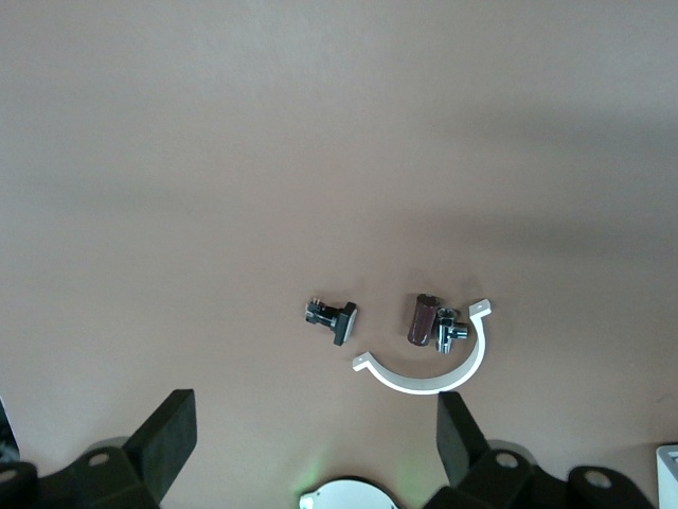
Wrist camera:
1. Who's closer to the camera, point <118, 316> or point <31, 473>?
Point <31, 473>
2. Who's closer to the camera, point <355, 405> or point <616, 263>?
Point <616, 263>
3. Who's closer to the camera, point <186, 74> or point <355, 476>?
Point <186, 74>
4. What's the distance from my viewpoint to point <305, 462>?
67.7 cm
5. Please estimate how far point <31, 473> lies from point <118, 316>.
57.1 cm
